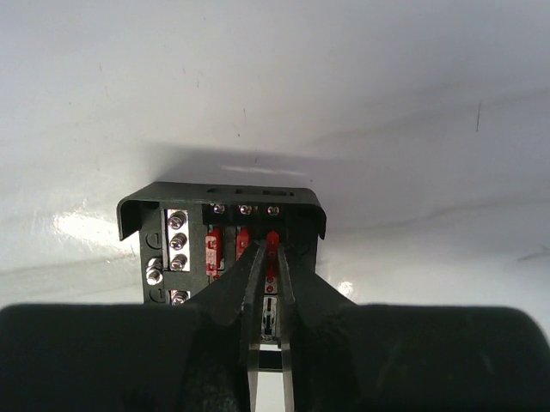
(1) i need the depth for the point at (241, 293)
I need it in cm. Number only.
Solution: 8.9
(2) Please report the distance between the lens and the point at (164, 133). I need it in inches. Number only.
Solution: 6.4
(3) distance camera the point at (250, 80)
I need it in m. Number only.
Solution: 0.157
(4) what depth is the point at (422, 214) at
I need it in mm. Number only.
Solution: 174
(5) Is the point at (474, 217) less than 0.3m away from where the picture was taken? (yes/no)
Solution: Yes.
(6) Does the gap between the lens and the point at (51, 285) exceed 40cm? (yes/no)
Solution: No.
